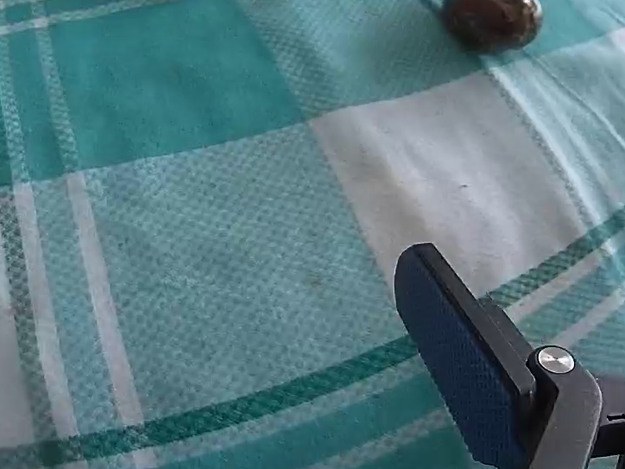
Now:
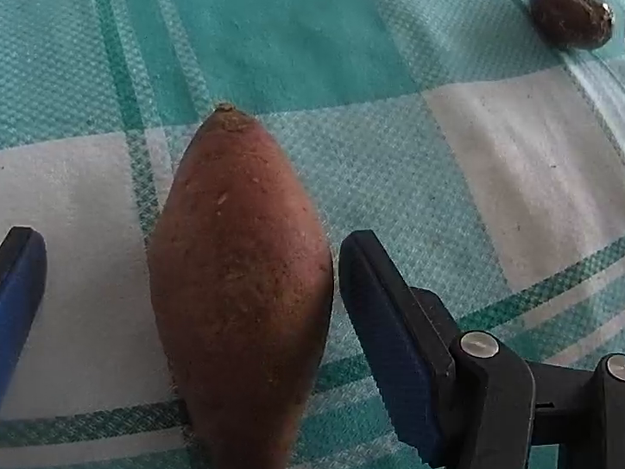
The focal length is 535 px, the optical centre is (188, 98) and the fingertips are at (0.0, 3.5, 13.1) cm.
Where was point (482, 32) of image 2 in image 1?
[385, 46]
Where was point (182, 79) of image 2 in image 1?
[52, 133]
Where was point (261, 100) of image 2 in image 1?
[127, 148]
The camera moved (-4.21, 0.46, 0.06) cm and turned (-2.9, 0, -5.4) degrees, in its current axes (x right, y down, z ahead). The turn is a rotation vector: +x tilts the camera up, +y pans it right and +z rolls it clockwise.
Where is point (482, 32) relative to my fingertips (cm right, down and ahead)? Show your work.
In image 1: (385, 46)
Lens distortion: too large to triangulate
Depth by eye ≈ 19.6 cm
Right of the camera ≈ 12.1 cm
Down from the camera ≈ -2.7 cm
From the fingertips = (right, down, depth) - fingertips = (12.1, -2.7, 19.6) - (0.0, 3.5, 13.1) = (12.1, -6.2, 6.5) cm
Between the fingers? no
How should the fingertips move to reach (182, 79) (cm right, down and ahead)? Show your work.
In image 1: (52, 133)
Lens distortion: small
Corrected for the turn = (52, 133) rotated by (2.9, 0, 5.4) degrees = (51, 93)
Shift in x = 51 - 182 = -131 px
Pixels from centre = 51 - 188 = -137 px
Depth = (focal length * move right - pixels from centre * move ahead) / shift = (535 * (-4.21) - (-137) * 0.06) / (-131) = (-2252.35 - (-8.22)) / (-131) = -2244.13 / (-131) = 17.1 cm
Right of the camera = (x - centre x) * depth / focal length = (182 - 188) * 17.1 / 535 = -0.2 cm
Down from the camera = (y - centre y) * depth / focal length = (79 - 98) * 17.1 / 535 = -0.6 cm
From the fingertips = (right, down, depth) - fingertips = (-0.2, -0.6, 17.1) - (0.0, 3.5, 13.1) = (-0.2, -4.1, 4.0) cm
Between the fingers? no
